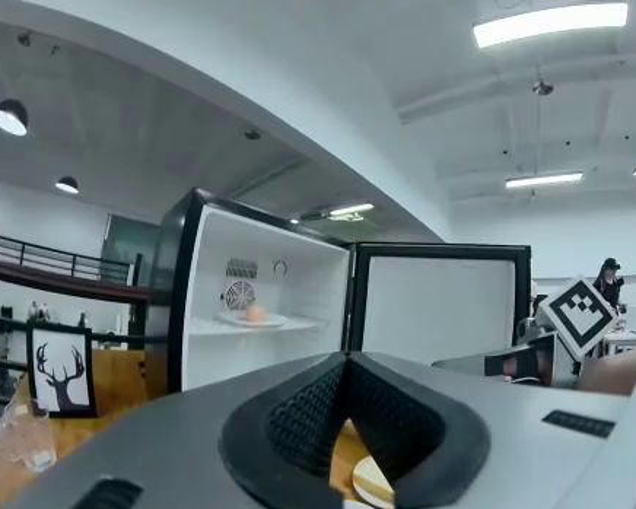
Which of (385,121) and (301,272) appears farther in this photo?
(385,121)

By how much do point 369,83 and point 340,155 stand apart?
1.26 meters

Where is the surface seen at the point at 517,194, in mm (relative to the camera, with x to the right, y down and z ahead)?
(3856, -1165, 3204)

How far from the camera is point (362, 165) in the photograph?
197.6 cm

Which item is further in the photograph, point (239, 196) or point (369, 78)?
point (239, 196)

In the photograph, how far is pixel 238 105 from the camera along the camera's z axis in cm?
122.0

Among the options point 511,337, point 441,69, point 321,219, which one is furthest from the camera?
point 321,219

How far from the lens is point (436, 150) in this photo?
3046 millimetres

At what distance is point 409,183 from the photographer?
8.919 feet

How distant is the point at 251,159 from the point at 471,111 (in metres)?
3.34

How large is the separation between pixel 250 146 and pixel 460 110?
299.5 centimetres

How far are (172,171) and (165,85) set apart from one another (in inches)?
87.03

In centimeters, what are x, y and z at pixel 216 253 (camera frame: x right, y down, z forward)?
(-25.0, -0.3, 53.0)

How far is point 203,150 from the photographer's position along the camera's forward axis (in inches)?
125.16

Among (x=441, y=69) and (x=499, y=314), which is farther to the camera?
(x=441, y=69)

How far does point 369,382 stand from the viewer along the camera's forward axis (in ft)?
0.29

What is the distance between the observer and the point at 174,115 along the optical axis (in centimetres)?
239.5

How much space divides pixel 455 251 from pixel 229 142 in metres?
3.43

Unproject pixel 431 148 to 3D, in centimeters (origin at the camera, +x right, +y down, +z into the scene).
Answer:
(177.7, -171.8, 301.6)

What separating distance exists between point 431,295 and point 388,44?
2673 millimetres

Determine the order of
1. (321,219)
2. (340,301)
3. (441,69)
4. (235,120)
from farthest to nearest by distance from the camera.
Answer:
(321,219) > (235,120) > (441,69) > (340,301)

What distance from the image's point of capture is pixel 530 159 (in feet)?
8.23

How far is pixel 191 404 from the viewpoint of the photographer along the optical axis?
6.3 cm
